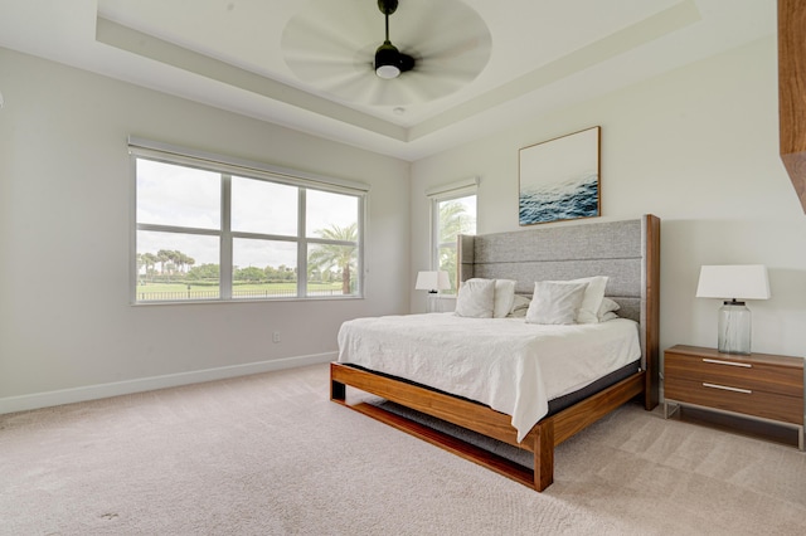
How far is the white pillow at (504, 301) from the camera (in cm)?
370.7
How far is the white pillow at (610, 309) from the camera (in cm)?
327.1
